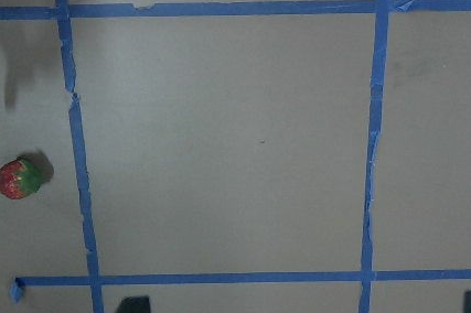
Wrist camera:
Query: How far is the strawberry seen at (x=19, y=180) from the end effector fingertips?
Result: roughly 0.314 m
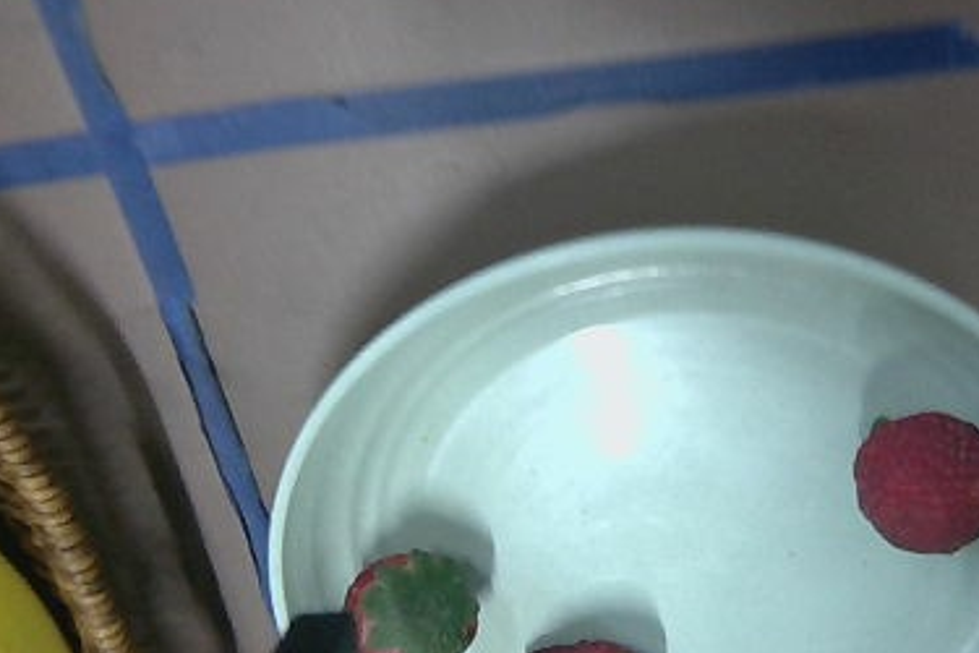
Query: How far is the strawberry seen at (x=925, y=471) from the end effector fingertips?
Result: roughly 0.103 m
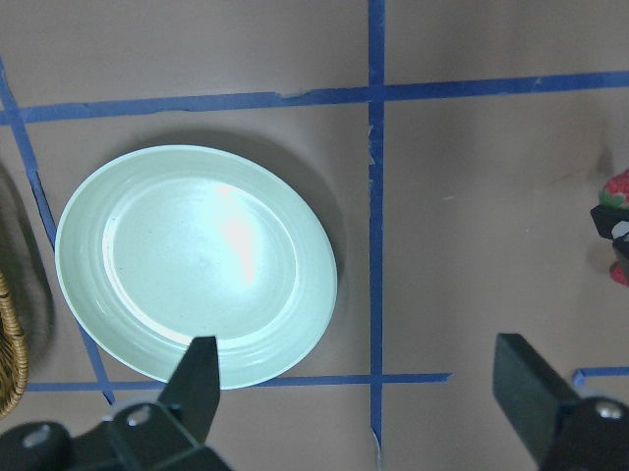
Query: How far is the plate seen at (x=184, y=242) from the end effector fingertips?
Result: roughly 0.207 m
